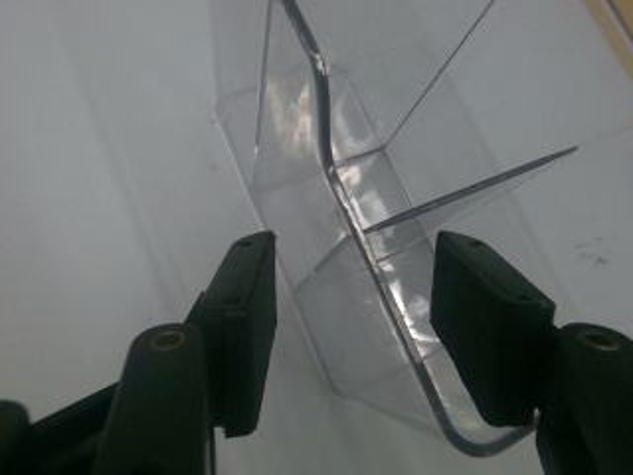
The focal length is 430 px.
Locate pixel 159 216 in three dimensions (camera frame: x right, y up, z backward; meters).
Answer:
(-0.058, 0.008, -0.157)

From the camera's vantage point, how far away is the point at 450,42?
0.681 ft

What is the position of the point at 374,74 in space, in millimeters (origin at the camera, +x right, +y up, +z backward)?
(26, 74, -194)

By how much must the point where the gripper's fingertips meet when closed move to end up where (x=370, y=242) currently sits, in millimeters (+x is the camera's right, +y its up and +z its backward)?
(15, 4, -61)

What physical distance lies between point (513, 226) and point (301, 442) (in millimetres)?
125

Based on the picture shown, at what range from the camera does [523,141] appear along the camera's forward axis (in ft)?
0.662

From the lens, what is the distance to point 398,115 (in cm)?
19.1

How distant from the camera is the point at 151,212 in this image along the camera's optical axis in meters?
0.157

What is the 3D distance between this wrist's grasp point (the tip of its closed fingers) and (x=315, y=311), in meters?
0.040

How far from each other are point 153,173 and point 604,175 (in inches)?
8.05

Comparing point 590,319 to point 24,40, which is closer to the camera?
point 24,40

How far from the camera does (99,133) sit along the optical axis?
6.32 inches

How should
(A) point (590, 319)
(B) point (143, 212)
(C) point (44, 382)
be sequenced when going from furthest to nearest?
(A) point (590, 319), (B) point (143, 212), (C) point (44, 382)

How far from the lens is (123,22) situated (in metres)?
0.174

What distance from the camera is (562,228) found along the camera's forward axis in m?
0.195

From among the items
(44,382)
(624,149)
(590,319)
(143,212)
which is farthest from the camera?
(624,149)

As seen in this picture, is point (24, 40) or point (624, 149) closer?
point (24, 40)

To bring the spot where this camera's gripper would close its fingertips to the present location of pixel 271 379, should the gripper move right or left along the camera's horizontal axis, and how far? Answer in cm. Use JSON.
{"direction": "left", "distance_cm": 2.2}

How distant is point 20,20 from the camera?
165 mm

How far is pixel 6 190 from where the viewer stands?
14.8 cm

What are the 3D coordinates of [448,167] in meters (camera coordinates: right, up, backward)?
(0.058, 0.031, -0.190)

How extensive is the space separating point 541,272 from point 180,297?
0.489 ft

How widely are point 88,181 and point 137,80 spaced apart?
46 mm

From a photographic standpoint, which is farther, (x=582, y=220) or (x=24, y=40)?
(x=582, y=220)

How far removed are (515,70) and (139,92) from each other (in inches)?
6.89

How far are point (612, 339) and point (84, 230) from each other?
6.06 inches

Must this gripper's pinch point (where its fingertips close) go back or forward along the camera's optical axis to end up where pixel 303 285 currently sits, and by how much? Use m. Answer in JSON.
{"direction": "forward", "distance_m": 0.033}
